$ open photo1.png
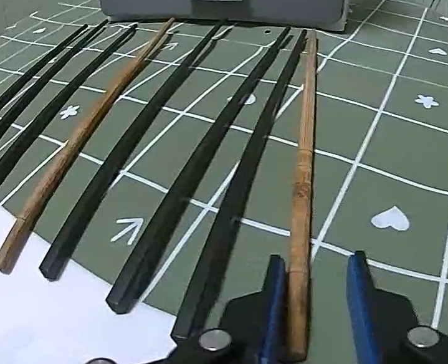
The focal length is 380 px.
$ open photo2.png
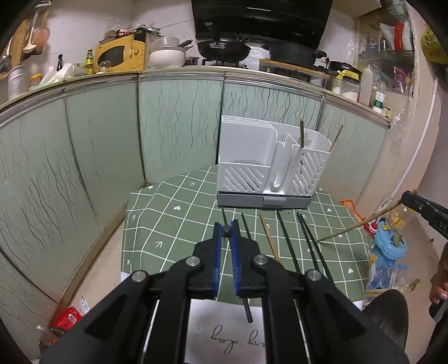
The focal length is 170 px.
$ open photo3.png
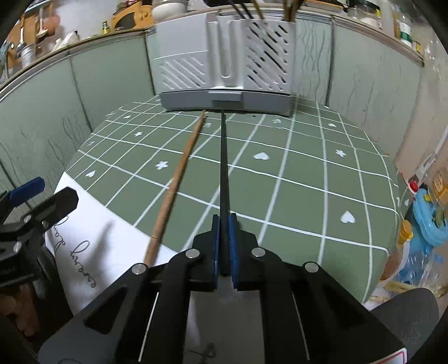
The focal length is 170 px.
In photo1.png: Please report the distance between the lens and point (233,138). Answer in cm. 18.7 cm.
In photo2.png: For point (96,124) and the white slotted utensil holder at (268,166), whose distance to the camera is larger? Point (96,124).
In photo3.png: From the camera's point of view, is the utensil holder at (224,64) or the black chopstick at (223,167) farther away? The utensil holder.
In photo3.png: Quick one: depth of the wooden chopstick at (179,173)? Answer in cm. 16.6 cm.
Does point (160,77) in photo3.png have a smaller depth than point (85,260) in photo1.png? No.
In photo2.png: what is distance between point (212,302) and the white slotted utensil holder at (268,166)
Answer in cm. 27.1 cm.
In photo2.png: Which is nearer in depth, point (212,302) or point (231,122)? Point (212,302).
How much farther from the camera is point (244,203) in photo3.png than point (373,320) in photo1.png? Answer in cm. 5.9 cm.
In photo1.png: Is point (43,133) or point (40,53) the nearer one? Point (43,133).
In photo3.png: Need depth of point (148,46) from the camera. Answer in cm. 65.6 cm.
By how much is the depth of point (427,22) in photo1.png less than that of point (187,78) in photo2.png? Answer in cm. 34.5 cm.
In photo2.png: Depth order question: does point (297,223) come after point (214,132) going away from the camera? No.
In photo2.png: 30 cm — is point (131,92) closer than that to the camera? No.
